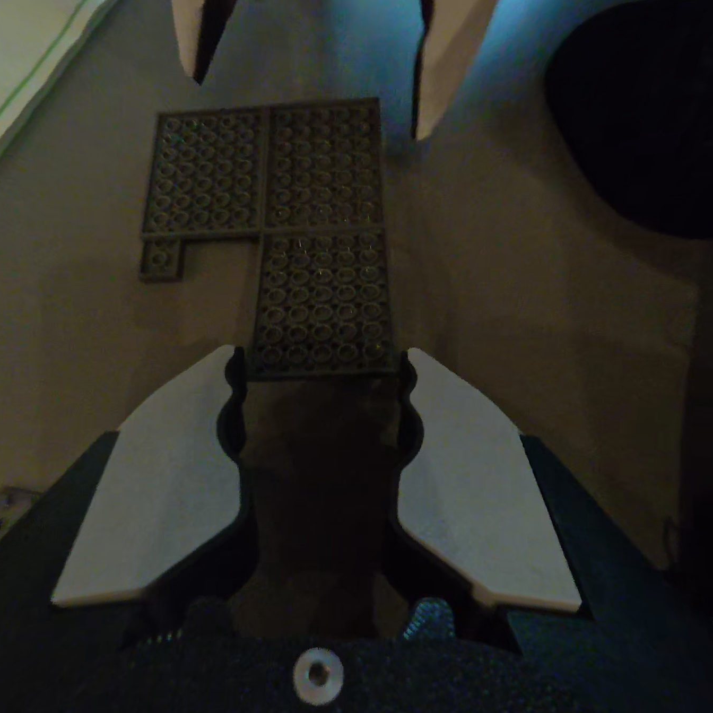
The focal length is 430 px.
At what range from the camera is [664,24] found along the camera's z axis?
21.6 cm

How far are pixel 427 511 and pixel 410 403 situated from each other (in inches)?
1.25

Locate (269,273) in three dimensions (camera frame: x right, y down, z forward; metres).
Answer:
(-0.032, -0.029, 0.153)

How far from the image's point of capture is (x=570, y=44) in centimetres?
21.6

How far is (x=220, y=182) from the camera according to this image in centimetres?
17.4

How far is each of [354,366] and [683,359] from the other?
0.433 ft

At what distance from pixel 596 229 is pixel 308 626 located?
0.192 m

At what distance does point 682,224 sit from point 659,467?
0.341 feet

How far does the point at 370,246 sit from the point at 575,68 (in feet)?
0.457

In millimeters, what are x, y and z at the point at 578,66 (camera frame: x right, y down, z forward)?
(99, -130, 210)

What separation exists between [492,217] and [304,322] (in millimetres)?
101

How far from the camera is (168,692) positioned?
4.4cm

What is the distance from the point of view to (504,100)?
218 millimetres

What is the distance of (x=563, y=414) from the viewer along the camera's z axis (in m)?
0.161

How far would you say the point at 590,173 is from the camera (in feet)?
0.660

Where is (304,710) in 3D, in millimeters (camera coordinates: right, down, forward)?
(-6, 39, 44)

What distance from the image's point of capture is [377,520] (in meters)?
0.140

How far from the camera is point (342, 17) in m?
0.230
